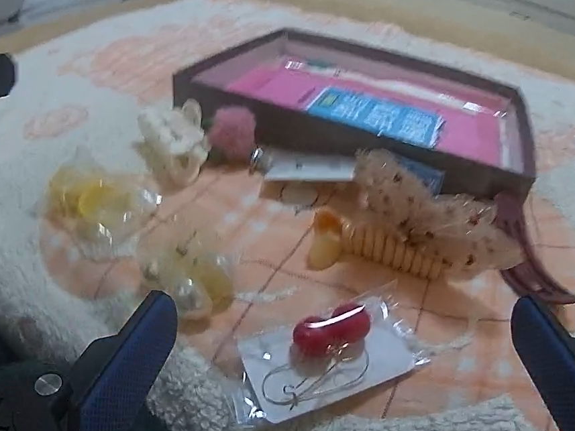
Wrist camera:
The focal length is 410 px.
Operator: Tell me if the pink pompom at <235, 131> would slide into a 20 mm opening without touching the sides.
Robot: nope
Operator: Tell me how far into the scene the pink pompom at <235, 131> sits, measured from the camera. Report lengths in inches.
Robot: Approximately 10.8 in.
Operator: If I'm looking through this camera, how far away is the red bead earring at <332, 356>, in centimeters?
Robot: Somewhere near 16.1 cm.
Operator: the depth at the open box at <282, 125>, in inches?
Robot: About 12.1 in from the camera.
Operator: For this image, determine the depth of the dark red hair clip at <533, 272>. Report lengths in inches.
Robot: The dark red hair clip at <533, 272> sits about 8.9 in away.
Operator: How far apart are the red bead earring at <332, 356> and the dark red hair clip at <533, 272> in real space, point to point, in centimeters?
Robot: Around 13.7 cm.
